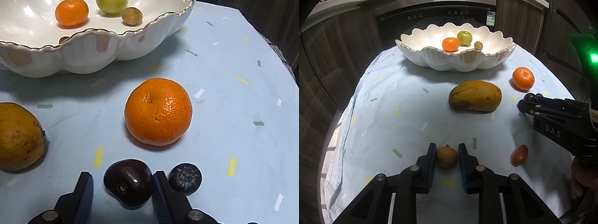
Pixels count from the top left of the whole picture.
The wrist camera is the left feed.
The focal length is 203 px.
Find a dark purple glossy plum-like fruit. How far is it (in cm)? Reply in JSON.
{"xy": [127, 182], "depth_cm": 10.6}
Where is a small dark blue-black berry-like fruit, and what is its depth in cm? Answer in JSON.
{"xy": [185, 179], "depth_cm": 11.6}
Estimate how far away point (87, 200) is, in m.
0.102
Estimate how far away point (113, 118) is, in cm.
16.0
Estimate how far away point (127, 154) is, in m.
0.139
